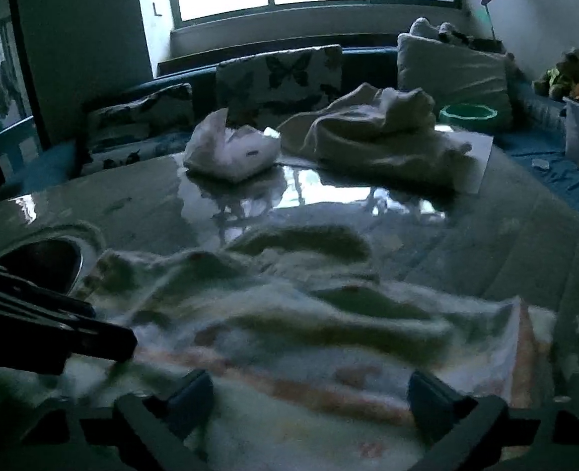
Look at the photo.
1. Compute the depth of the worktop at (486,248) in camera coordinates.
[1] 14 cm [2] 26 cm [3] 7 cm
[2]
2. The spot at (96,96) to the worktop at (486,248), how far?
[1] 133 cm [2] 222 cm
[2]
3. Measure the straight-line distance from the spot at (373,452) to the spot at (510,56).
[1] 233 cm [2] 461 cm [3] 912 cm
[1]
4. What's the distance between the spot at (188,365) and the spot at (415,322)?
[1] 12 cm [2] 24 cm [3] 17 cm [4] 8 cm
[1]
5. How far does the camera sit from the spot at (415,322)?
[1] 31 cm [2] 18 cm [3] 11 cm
[2]
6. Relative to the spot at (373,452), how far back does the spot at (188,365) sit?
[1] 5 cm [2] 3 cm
[1]
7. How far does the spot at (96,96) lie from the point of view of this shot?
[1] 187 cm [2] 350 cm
[1]
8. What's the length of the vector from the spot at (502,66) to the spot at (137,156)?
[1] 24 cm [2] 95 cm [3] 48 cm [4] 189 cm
[4]
